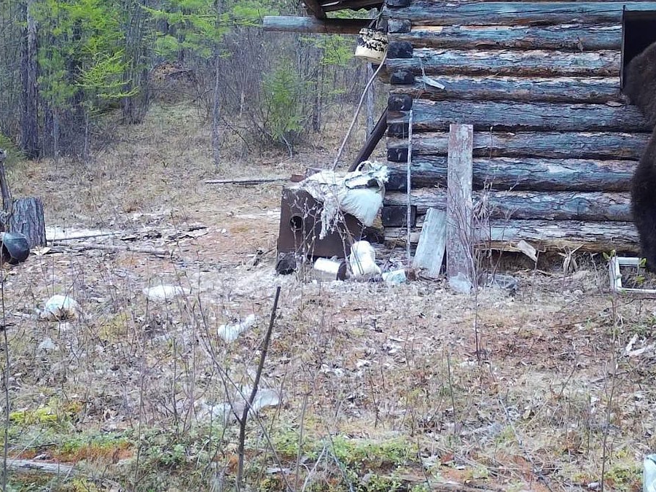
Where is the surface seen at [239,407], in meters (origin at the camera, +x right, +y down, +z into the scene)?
(-0.48, 0.87, 4.23)

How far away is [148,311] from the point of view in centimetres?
615

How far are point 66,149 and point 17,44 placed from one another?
9.98ft

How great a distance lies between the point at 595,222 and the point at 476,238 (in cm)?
160

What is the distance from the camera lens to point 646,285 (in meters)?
6.95

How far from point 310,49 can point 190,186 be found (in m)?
8.34

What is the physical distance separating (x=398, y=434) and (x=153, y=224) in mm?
7906

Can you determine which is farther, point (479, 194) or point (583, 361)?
point (479, 194)

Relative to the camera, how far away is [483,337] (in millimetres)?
5829

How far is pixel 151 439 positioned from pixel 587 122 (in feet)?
19.1

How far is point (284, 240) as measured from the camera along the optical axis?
8458 millimetres

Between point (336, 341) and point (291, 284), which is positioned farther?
point (291, 284)

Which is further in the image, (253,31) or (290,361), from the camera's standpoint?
(253,31)

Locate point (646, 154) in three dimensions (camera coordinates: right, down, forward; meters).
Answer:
(2.90, -0.83, 7.04)

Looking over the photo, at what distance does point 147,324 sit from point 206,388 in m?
1.63

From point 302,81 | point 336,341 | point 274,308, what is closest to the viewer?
point 274,308

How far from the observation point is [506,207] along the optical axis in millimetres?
8092

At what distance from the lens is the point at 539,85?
26.2 ft

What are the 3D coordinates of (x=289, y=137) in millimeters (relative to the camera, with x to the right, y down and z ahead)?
(-908, -2529, 18119)

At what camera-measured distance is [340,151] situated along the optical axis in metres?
8.66

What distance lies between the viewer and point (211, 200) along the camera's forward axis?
13293 millimetres

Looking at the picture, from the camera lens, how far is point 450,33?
814 centimetres

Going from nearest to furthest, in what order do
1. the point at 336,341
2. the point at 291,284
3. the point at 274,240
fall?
the point at 336,341 < the point at 291,284 < the point at 274,240
